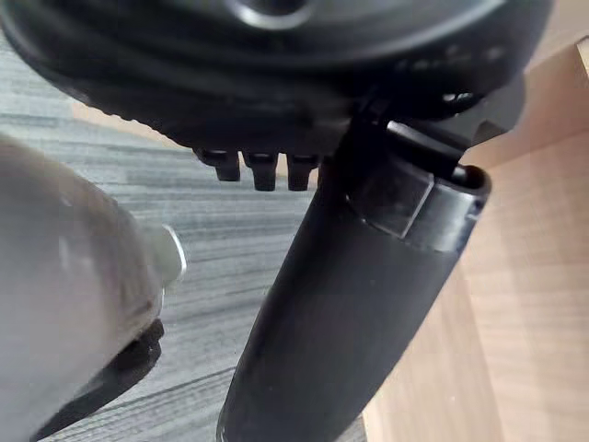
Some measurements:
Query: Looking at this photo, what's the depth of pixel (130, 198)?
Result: 43.4 cm
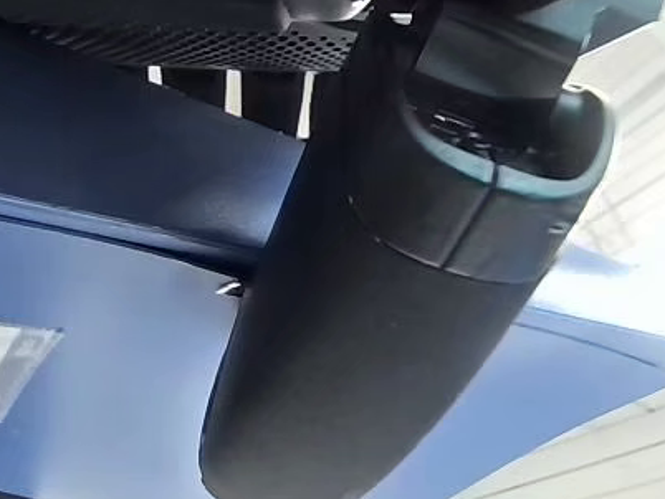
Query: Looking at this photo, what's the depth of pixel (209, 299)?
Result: 10.1 cm
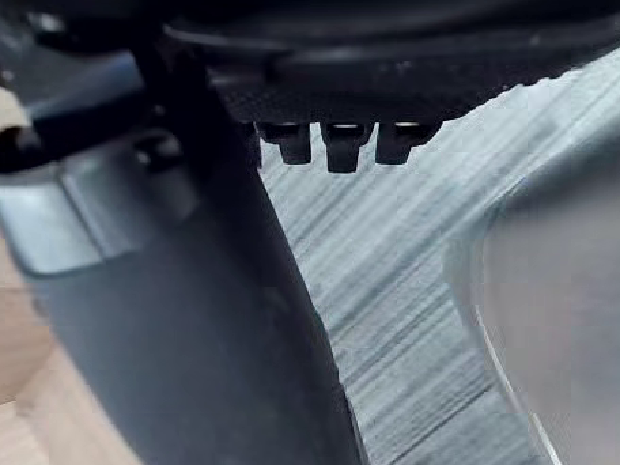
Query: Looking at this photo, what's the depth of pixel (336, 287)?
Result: 64.7 cm
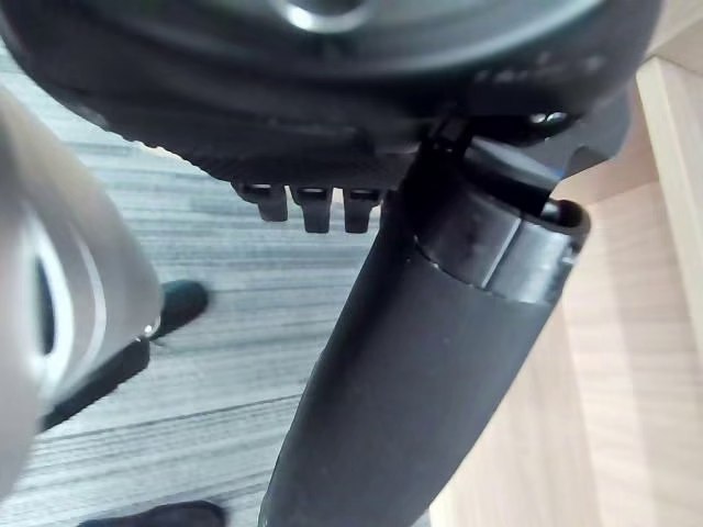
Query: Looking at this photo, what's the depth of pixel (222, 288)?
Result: 53.5 cm
